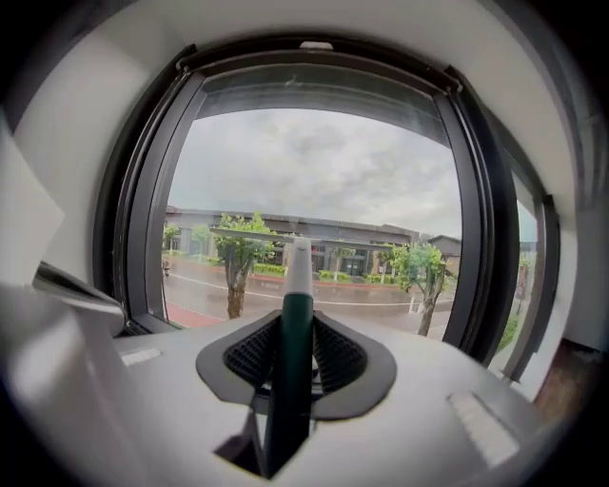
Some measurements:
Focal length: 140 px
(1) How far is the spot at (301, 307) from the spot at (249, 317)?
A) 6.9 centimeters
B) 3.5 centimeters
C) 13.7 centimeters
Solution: B
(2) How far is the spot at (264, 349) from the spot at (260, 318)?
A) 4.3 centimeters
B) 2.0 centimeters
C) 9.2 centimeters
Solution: B
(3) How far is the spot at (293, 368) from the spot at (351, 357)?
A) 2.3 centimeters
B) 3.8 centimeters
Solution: B
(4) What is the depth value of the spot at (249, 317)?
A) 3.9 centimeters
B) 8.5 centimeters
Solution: B
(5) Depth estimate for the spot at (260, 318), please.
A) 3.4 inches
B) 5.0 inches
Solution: A
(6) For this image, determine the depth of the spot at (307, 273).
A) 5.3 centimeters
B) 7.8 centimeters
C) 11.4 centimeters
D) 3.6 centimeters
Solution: C
